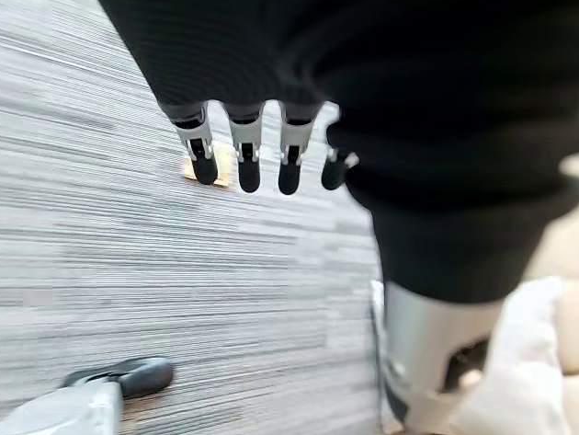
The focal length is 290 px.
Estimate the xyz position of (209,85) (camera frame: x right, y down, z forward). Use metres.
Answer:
(-0.020, -0.033, 0.075)

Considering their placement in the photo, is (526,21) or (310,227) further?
(310,227)

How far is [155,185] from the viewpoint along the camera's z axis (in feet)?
2.07

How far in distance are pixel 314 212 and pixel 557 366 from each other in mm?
706

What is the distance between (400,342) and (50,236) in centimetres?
63.4

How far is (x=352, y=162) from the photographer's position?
0.09 metres

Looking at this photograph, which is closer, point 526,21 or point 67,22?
point 526,21

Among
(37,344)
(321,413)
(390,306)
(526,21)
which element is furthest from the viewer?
(321,413)

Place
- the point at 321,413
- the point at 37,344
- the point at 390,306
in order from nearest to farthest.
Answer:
1. the point at 390,306
2. the point at 37,344
3. the point at 321,413

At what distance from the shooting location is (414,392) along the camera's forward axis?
8.4cm

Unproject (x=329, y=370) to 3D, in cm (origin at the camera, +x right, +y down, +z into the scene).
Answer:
(11.0, 42.1, 76.9)

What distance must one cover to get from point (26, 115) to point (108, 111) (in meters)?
0.14

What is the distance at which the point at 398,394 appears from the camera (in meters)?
0.09

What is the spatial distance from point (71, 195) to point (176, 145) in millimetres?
232

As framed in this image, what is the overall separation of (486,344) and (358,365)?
86.3 cm

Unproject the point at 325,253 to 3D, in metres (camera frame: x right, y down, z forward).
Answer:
(0.108, 0.108, 0.848)

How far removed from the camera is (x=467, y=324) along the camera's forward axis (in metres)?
0.07

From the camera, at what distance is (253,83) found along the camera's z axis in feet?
0.26

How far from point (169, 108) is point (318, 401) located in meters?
0.83

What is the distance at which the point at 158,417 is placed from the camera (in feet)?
1.78

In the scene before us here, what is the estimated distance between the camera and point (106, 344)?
52.7 cm

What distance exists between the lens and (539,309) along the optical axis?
683 millimetres

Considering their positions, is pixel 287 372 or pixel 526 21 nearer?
pixel 526 21
